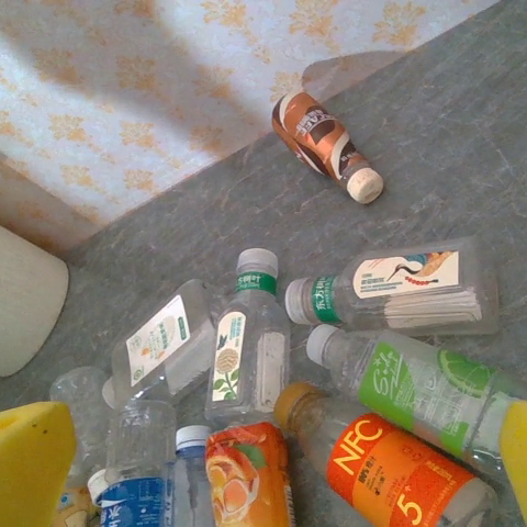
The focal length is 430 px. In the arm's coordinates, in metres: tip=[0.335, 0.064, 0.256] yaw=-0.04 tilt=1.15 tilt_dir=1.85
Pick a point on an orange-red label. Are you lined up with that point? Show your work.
Orange-red label: pixel (399, 482)
Where the gripper would land if lowered vertically: (517, 500)
Error right in the image ≈ -0.049 m
Error up in the image ≈ 0.007 m
Image right, in the arm's axes = (cos(yaw), sin(yaw)) = (cos(-0.04), sin(-0.04)) = (0.999, -0.040)
Image up, in the arm's axes = (-sin(yaw), cos(yaw)) = (0.040, 0.999)
Move = error right × image right + error up × image up = -0.049 × (0.999, -0.040) + 0.007 × (0.040, 0.999) = (-0.049, 0.009) m
Target = tip + move = (0.335, 0.064) + (-0.049, 0.009) = (0.286, 0.073) m
Distance to move = √((-0.049)² + 0.009²) = 0.050 m
Lined up (within 0.02 m)? 0.050 ≥ 0.02, so no
